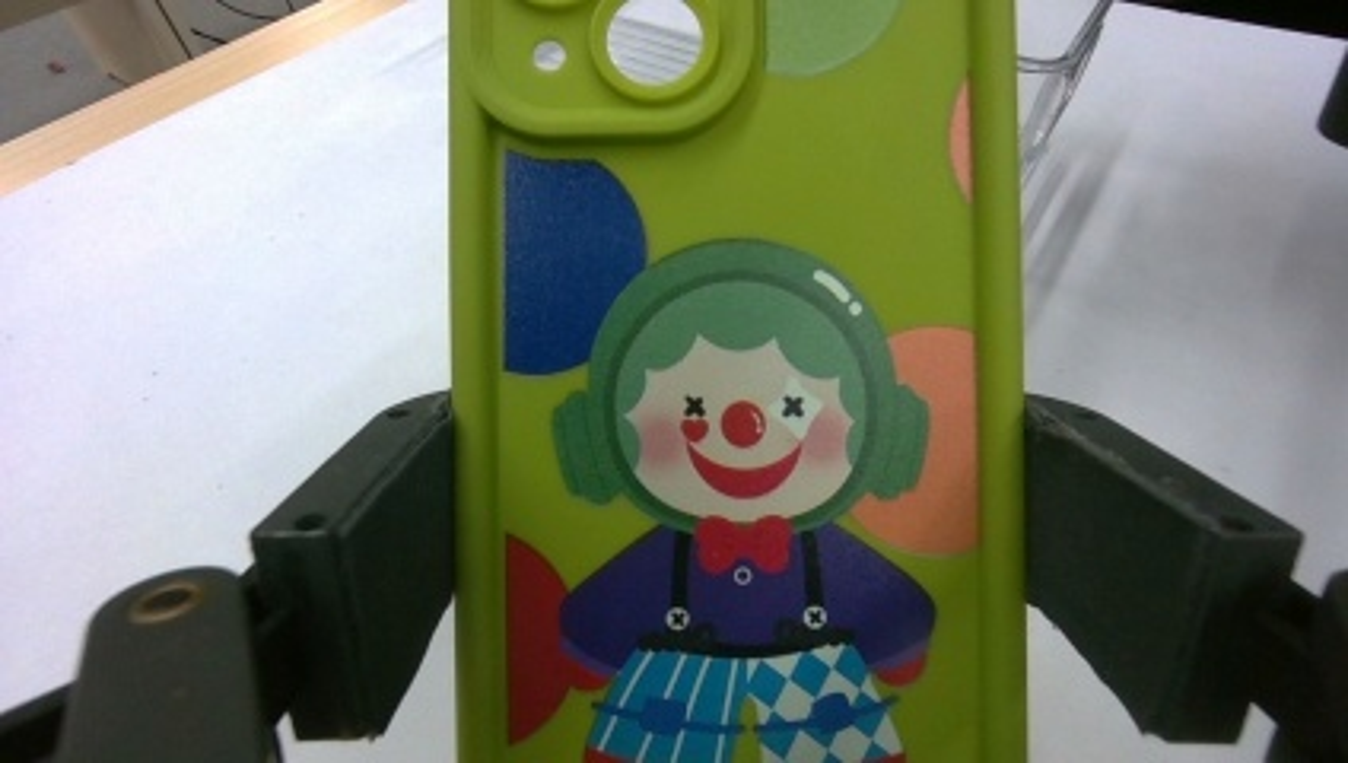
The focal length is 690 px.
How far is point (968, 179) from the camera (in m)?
0.078
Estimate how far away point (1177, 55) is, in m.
0.344
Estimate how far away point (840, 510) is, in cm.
8.0
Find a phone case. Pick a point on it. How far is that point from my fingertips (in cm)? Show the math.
Where the fingertips would meet: pixel (736, 421), depth ≈ 11.2 cm
Phone case: pixel (735, 309), depth ≈ 7.9 cm
Ahead = object depth - fingertip depth = 7.9 - 11.2 = -3.3 cm
Right of the fingertips ≈ -0.3 cm
Down from the fingertips ≈ -1.5 cm
Distance = sqrt(ahead^2 + right^2 + down^2) = sqrt((-3.3)^2 + (-0.3)^2 + (-1.5)^2) = 3.6 cm
